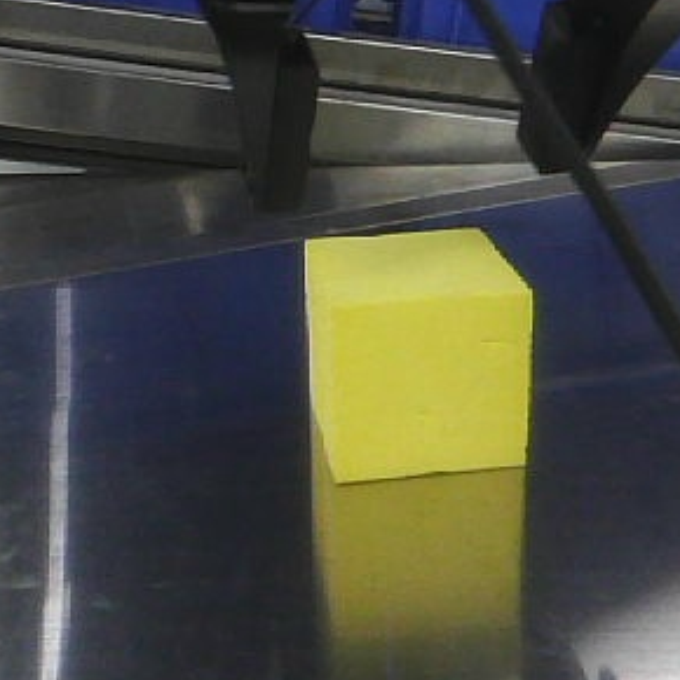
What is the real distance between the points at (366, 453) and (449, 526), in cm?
3.9
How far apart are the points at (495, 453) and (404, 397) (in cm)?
3.6
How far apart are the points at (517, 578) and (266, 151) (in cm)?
16.6
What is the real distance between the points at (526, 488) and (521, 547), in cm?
2.1
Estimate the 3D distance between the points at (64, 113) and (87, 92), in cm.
1.9
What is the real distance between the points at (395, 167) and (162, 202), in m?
0.14
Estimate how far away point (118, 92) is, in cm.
67.2
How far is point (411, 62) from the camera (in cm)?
71.2
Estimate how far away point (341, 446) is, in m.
0.35
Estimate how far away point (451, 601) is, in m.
0.38
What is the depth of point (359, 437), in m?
0.35
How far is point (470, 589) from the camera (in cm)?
37.5
